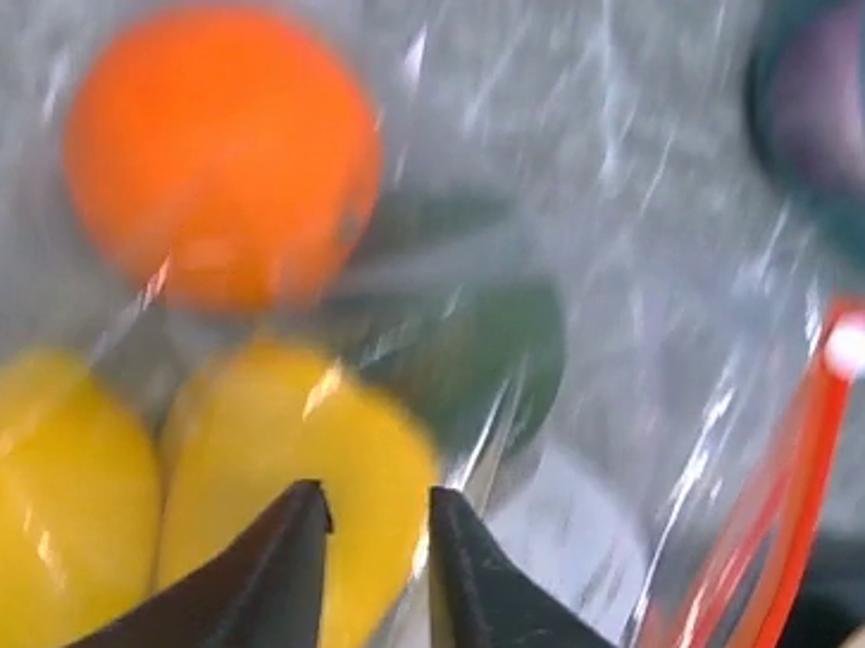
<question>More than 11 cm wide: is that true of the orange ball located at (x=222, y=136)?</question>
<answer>Nope</answer>
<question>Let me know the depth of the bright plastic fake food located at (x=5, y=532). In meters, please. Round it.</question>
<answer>Approximately 0.19 m</answer>
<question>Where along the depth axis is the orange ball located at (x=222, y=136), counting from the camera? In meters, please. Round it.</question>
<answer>Approximately 0.20 m</answer>
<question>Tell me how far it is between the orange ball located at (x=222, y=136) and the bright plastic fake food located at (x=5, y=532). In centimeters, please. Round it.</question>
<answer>Approximately 9 cm</answer>
